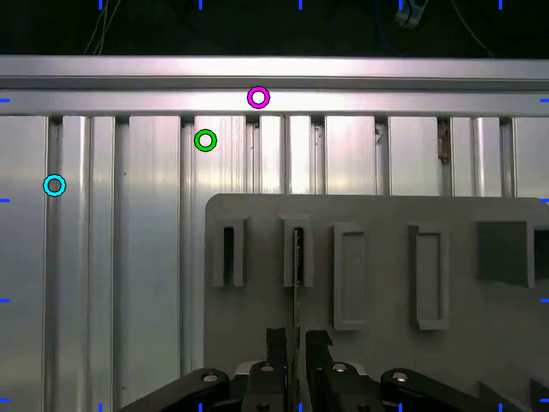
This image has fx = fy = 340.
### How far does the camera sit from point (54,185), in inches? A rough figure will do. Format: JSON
{"answer_in": 8}

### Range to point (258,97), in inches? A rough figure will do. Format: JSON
{"answer_in": 8}

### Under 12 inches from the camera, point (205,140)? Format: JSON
{"answer": true}

